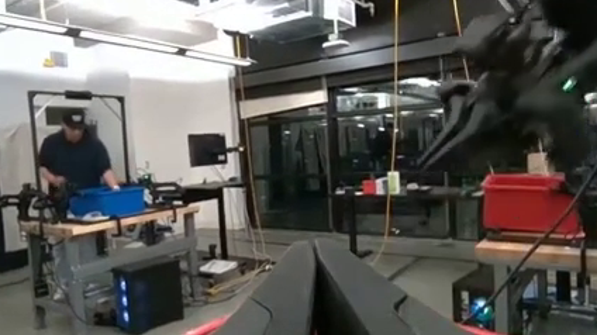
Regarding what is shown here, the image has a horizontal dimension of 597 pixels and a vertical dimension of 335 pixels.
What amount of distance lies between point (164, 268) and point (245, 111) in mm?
3182

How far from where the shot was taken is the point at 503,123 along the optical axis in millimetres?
406

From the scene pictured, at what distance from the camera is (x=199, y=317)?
376.0cm

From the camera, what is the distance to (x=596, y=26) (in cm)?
40.3

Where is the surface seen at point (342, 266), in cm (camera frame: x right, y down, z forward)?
(0.8, 1.9, 8.7)

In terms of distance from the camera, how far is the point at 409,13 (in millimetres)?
5544

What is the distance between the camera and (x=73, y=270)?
335.4cm

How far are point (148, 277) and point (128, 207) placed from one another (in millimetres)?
582

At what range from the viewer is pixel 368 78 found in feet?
18.810

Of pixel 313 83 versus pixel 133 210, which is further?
pixel 313 83

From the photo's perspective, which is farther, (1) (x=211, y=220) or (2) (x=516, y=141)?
(1) (x=211, y=220)

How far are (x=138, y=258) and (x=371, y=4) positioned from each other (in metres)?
4.076

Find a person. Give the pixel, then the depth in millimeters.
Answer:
(75, 155), 3826 millimeters

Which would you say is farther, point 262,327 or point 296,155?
point 296,155

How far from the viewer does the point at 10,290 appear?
15.873 feet

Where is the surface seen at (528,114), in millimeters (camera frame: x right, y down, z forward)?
(190, -43, 387)

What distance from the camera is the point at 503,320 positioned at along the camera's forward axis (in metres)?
2.045

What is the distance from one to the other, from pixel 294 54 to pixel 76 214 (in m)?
3.680
